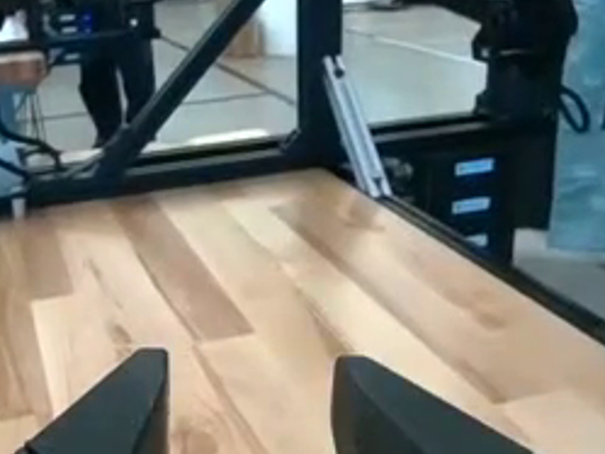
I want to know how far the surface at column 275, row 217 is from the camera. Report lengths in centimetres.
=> 71.5cm
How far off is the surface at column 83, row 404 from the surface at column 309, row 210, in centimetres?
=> 65.2cm
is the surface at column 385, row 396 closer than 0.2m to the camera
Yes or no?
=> yes
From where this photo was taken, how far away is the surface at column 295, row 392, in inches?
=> 17.3in
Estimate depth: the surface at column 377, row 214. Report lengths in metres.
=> 0.718m
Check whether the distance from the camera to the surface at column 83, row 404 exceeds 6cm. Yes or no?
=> yes
